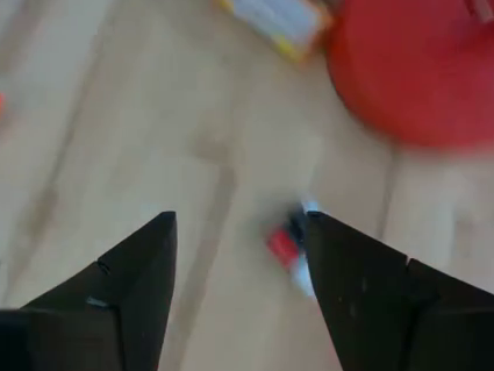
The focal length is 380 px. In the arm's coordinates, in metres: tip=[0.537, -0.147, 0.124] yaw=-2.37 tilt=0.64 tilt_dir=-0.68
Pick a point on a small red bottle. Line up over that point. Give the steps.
Small red bottle: at (291, 245)
Spot straight below the gripper: (248, 255)
Error right in the picture ≈ 0.024 m
Error up in the picture ≈ 0.005 m
Picture right, in the arm's axes = (cos(yaw), sin(yaw)) = (cos(-2.37), sin(-2.37)) = (-0.717, -0.697)
Picture up, in the arm's axes = (-sin(yaw), cos(yaw)) = (0.697, -0.717)
Move = error right × picture right + error up × picture up = 0.024 × (-0.717, -0.697) + 0.005 × (0.697, -0.717) = (-0.014, -0.020) m
New position = tip + move = (0.537, -0.147) + (-0.014, -0.020) = (0.523, -0.167) m
Length of the move = √((-0.014)² + (-0.020)²) = 0.024 m
Lined up before the move (within 0.02 m)? 0.024 ≥ 0.02, so no
